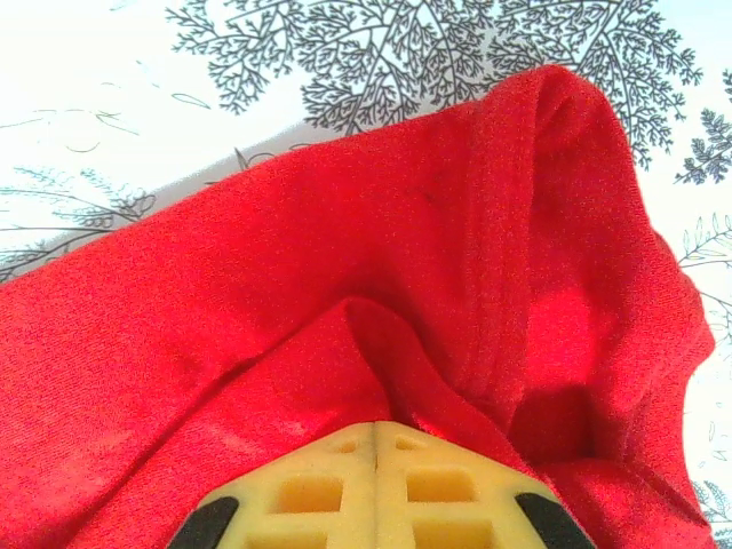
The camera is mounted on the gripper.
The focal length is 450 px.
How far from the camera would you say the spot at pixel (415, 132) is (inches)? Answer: The spot at pixel (415, 132) sits about 4.3 inches away.
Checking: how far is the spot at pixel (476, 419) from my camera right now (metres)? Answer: Looks like 0.107 metres.
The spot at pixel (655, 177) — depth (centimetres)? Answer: Looks like 12.9 centimetres.
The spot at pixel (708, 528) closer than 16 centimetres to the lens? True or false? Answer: True
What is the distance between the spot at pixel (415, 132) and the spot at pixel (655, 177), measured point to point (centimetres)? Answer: Roughly 7.6 centimetres in a straight line.
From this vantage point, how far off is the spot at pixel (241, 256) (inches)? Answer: Its depth is about 4.3 inches.
